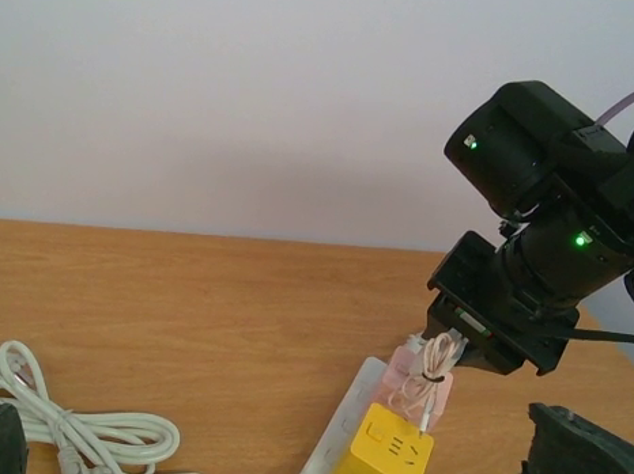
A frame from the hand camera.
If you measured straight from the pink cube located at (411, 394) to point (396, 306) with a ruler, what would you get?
255 mm
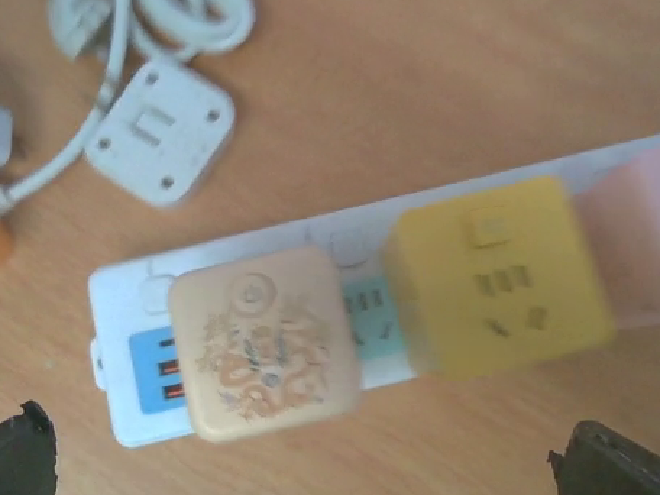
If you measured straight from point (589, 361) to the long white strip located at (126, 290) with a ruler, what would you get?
216 mm
